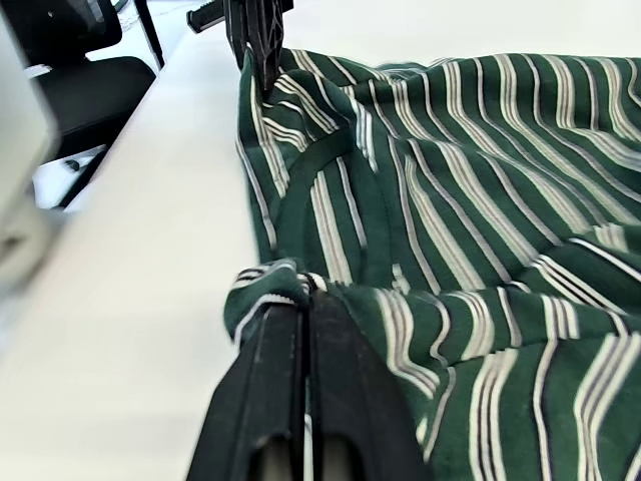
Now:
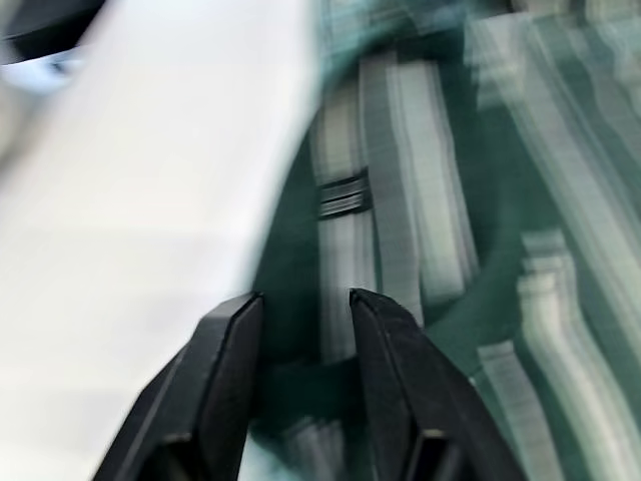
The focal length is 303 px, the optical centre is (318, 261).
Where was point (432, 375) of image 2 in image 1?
on the gripper
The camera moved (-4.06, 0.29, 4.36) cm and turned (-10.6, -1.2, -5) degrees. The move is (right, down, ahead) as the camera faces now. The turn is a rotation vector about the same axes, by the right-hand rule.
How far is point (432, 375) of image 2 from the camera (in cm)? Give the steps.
In image 1: it moves with the camera, so can't triangulate
Depth by eye ≈ 6.0 cm
